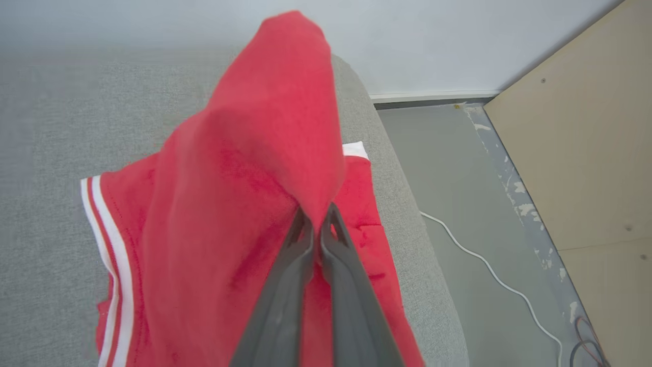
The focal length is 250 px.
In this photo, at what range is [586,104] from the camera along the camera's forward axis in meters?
0.72

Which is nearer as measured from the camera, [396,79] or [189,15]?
[189,15]

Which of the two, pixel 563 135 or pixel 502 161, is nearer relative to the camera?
pixel 563 135

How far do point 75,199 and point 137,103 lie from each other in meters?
0.10

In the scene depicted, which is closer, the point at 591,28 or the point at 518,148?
the point at 591,28

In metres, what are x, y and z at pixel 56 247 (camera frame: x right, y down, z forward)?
(-0.196, 0.033, 0.174)

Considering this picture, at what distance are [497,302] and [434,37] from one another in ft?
2.49

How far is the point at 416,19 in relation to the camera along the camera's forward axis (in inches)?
19.55

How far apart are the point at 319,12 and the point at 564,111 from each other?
2.816 ft

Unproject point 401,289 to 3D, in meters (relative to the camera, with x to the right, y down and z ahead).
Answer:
(0.079, 0.091, 0.262)

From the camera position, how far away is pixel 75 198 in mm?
187

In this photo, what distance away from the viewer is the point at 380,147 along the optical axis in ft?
1.07

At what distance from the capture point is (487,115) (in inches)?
40.53

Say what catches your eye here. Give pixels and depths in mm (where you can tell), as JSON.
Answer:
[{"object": "floor", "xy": [468, 178], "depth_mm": 882}, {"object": "white cable", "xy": [514, 291]}, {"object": "garment", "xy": [254, 168]}, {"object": "tan board", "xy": [586, 142], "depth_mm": 740}]

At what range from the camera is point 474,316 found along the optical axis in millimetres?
709

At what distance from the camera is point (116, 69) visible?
239 mm

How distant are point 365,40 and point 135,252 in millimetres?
543

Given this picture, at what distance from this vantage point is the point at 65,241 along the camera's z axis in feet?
0.58
